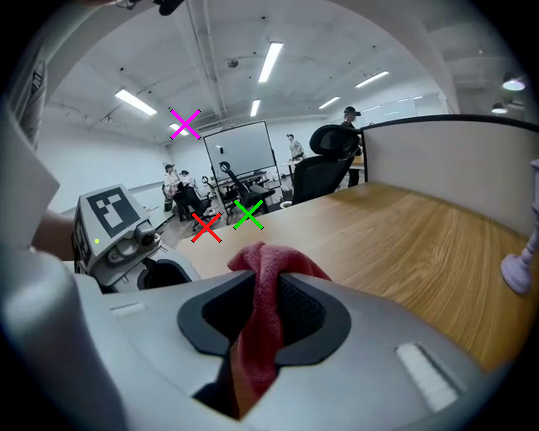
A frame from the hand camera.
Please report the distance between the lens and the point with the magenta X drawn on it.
3.99 meters.
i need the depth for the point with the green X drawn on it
2.77 meters.
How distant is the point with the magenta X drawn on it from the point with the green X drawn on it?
4.72 meters.
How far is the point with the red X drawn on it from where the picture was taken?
2.67 meters.
